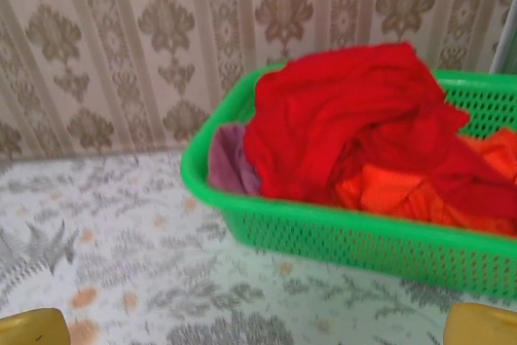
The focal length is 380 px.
the red cloth at x=339, y=111 fingertip range:
286 mm.
fingertip plane to the purple cloth at x=231, y=173:
238 mm.
forward distance from the fingertips along the gripper's pointing direction to the basket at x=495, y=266:
150 mm.
the basket horizontal side vs hand:
Right.
side shift to align with the purple cloth at x=231, y=173:
18 mm to the left.
